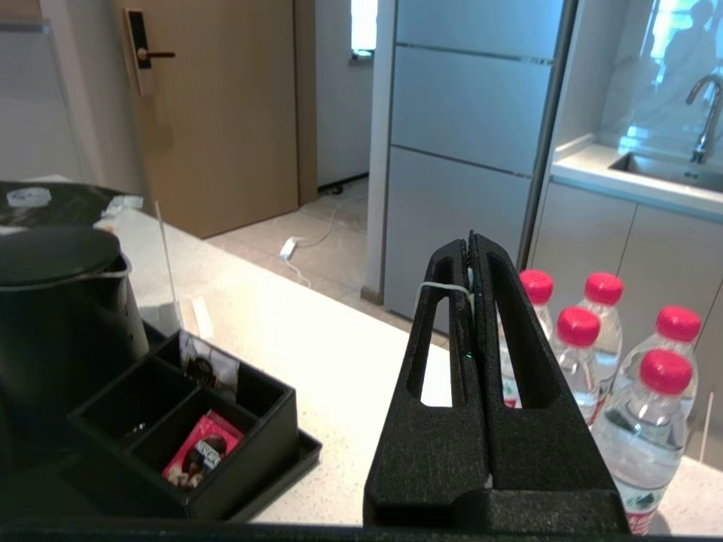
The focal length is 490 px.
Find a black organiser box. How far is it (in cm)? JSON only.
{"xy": [137, 418], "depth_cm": 48.4}
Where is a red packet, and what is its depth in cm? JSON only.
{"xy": [214, 437], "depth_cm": 43.1}
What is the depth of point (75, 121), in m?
1.973
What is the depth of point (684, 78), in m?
1.665
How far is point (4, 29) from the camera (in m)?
1.729
